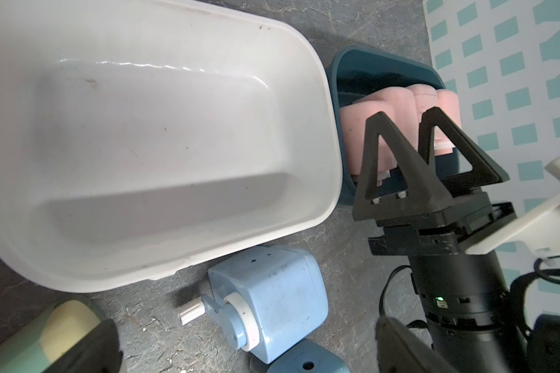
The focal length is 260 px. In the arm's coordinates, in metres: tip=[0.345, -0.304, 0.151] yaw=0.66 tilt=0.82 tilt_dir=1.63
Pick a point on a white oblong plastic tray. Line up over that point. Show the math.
White oblong plastic tray: pixel (150, 123)
Where the gripper would land: (156, 283)
Gap right in the picture ≈ -0.012 m
Gap up in the picture ≈ 0.122 m
Picture right, in the arm's axes = (cos(yaw), sin(yaw)) = (cos(0.66), sin(0.66)) = (0.790, 0.613)
Picture up, in the arm's axes = (-sin(yaw), cos(yaw)) = (-0.613, 0.790)
Move = gap right × picture right + gap up × picture up = -0.012 × (0.790, 0.613) + 0.122 × (-0.613, 0.790) = (-0.084, 0.089) m
Target = tip + move = (0.345, -0.304) + (-0.084, 0.089) = (0.261, -0.215) m
Length of the move = √((-0.084)² + 0.089²) = 0.122 m
Lined up before the move (within 0.02 m)? 0.122 ≥ 0.02, so no
